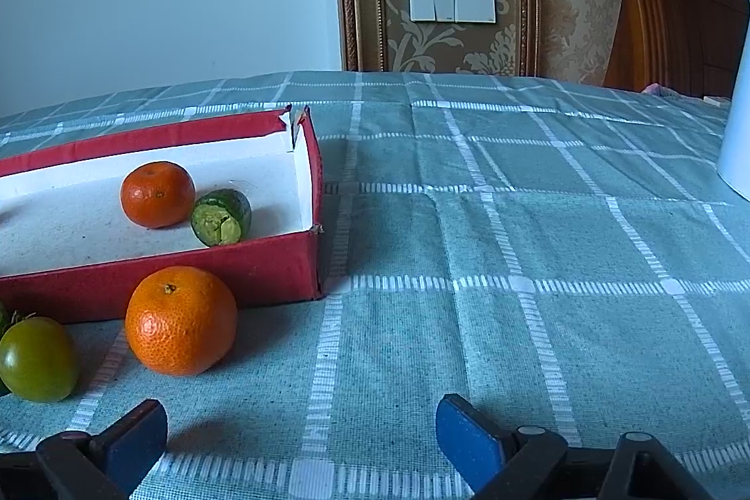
**Suppose a coordinate system puts the green tomato at (x=38, y=366) at a higher x than the orange at (x=181, y=321). Toward which image side, left or right, does x increase? Format: JSON**
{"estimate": "left"}

**Compared with panning left, does panning the camera right carry more or less chance of the orange at (x=181, y=321) blocking the middle of the view? Format: JSON**
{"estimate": "less"}

**If one sentence says the green checked cloth at (x=539, y=250) is not left of centre and another says the green checked cloth at (x=539, y=250) is not right of centre, which sentence is wrong, the second or the first? Format: JSON**
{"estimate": "the second"}

